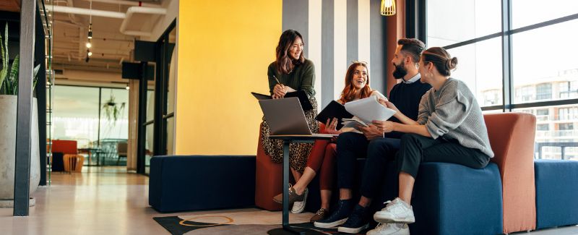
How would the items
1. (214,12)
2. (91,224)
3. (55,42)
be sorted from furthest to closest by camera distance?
(55,42), (214,12), (91,224)

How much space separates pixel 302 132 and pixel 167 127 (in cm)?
524

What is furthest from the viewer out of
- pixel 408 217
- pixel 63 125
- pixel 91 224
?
pixel 63 125

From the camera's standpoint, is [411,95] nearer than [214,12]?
Yes

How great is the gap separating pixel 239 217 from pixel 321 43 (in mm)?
3566

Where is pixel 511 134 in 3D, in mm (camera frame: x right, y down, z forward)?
(1287, 96, 2949)

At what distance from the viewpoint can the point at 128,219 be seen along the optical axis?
344 cm

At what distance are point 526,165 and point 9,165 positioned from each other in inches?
152

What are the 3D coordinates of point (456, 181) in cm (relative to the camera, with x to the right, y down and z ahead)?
(88, 34, 269)

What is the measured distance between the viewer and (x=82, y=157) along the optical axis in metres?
10.9

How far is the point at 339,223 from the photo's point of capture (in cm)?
308

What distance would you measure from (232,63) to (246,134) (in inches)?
35.6

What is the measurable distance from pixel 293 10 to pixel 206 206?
134 inches

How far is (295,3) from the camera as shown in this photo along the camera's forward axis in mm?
6562

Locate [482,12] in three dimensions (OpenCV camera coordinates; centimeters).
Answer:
(230, -124, 603)

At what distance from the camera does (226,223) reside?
330cm

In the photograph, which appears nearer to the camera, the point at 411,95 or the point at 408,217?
the point at 408,217

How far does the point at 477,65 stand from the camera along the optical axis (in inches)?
239

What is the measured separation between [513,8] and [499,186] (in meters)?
3.42

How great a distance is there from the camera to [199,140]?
6.30m

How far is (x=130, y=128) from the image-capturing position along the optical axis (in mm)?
11305

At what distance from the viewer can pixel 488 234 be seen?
9.34 feet
